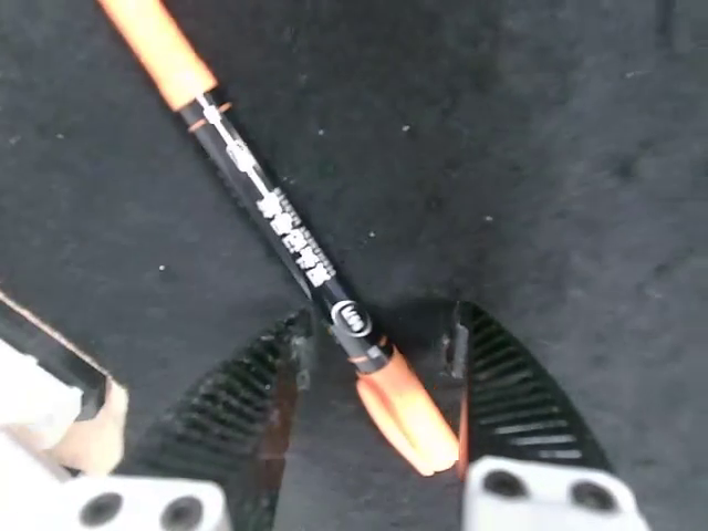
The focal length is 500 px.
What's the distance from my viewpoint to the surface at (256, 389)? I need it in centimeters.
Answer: 10.4
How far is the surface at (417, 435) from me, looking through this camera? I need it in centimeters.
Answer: 14.9
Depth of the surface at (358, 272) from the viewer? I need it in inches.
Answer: 5.3
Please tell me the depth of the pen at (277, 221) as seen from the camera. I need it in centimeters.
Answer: 12.4
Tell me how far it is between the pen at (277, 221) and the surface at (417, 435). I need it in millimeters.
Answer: 76
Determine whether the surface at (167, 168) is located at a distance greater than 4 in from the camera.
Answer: Yes
